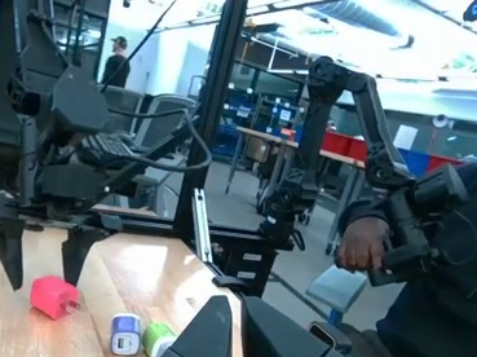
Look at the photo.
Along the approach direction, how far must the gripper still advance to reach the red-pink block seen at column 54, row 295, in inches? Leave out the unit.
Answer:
12.0
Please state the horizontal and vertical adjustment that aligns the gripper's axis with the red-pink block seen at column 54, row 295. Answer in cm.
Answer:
16.2 left, 15.8 down
